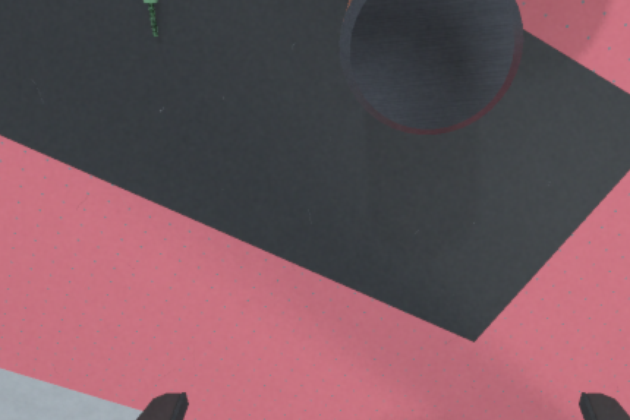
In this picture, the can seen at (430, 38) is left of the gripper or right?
Right
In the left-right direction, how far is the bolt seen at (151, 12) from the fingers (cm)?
Left 12.6cm
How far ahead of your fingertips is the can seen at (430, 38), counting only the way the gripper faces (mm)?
Approximately 113mm
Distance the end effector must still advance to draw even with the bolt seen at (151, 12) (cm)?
Approximately 23.3cm
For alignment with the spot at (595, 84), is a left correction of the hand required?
No
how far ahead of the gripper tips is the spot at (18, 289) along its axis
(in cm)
Approximately 24.2cm
